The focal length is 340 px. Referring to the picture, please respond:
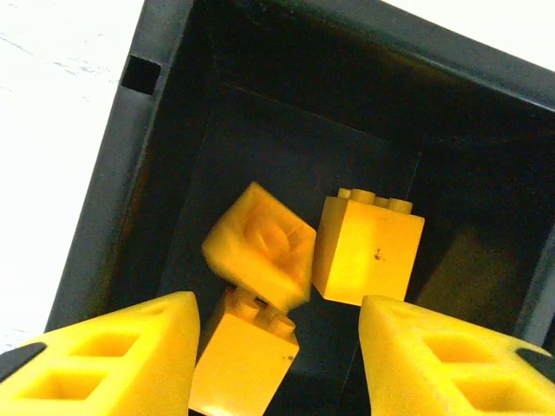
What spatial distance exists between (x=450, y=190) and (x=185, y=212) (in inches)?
4.30

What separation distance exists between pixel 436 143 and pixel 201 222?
10.5 cm

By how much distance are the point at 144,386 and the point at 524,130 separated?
0.384 feet

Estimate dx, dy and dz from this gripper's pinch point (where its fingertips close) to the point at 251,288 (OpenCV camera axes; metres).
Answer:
(-0.010, 0.001, 0.031)

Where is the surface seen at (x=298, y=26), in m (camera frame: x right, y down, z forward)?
(0.005, -0.043, 0.081)

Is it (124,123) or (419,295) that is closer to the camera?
(124,123)

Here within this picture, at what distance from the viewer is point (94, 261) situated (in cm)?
7.3

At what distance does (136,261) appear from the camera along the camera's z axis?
94mm

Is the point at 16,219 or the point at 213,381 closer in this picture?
the point at 213,381

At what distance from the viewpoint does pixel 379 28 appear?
0.077 metres

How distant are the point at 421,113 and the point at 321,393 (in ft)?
0.436

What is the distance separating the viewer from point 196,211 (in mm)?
148

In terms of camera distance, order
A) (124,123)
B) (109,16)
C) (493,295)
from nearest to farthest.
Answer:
(124,123) < (493,295) < (109,16)

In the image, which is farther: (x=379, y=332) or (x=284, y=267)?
(x=284, y=267)

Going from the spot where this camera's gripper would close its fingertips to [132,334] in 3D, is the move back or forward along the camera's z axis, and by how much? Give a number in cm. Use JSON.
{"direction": "back", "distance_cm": 2.5}

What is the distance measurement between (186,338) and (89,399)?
34 millimetres

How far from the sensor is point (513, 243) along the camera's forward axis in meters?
0.096

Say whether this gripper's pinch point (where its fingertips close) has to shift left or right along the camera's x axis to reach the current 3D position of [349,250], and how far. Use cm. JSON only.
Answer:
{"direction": "right", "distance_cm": 2.6}

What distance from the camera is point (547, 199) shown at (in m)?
0.090

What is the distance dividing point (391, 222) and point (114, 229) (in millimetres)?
94

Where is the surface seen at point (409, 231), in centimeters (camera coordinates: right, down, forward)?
(5.0, 0.9, 12.7)

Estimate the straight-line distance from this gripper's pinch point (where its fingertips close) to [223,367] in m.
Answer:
0.044

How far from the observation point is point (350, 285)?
12.6 centimetres

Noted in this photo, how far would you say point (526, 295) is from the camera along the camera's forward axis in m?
0.088

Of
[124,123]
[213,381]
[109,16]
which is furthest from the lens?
[109,16]

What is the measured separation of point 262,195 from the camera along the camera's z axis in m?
0.131

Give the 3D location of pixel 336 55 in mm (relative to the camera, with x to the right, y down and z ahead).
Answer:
(16, -41, 91)
